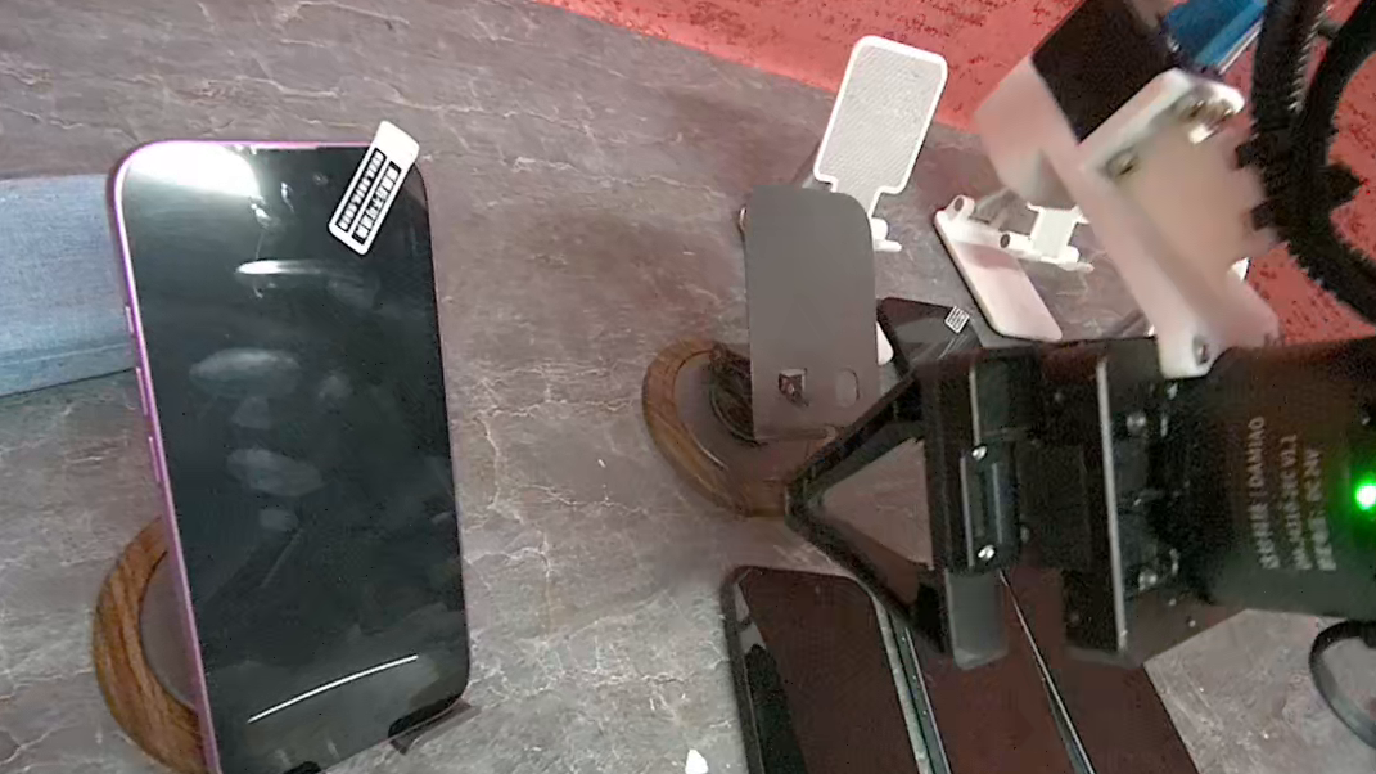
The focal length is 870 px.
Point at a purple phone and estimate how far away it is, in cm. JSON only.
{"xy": [291, 471], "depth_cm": 20.8}
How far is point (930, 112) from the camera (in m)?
0.47
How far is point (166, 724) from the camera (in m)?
0.24
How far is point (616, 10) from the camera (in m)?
0.63
